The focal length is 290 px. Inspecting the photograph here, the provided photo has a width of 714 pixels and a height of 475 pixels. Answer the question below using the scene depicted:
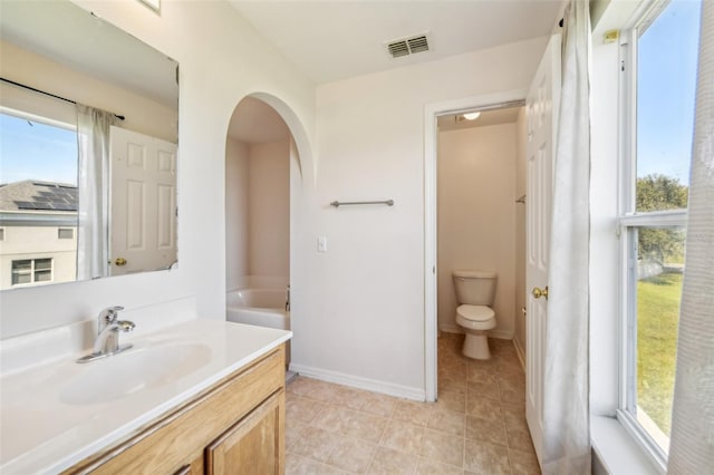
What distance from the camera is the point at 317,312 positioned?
92.7 inches

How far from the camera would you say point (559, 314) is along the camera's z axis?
1122mm

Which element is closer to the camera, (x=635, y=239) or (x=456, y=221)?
(x=635, y=239)

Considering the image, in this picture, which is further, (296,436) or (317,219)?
(317,219)

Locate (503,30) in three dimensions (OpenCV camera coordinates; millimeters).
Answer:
(865, -1221, 1705)

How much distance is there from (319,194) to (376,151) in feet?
1.85

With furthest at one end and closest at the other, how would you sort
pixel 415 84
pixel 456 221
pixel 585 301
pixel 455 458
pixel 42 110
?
pixel 456 221
pixel 415 84
pixel 455 458
pixel 585 301
pixel 42 110

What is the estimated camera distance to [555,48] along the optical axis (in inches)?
49.8

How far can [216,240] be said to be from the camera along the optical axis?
1.44 m

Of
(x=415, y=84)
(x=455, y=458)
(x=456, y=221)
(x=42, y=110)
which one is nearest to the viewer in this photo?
(x=42, y=110)

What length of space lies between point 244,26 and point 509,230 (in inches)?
118

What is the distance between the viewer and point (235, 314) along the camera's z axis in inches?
98.7

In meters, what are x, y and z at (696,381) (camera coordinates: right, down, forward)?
(0.54, 0.23, 0.46)

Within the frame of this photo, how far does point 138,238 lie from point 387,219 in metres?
1.48

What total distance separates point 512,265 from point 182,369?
317 centimetres

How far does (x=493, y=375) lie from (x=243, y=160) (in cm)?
349

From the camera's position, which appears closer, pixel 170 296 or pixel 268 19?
pixel 170 296

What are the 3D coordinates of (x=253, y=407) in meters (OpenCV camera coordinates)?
(-0.35, 0.57, 0.97)

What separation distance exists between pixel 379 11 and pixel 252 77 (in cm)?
80

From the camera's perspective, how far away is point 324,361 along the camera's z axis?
7.67 feet

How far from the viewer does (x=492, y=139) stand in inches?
126

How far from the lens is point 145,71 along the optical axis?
3.79 feet

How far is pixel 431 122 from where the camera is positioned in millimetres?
2018
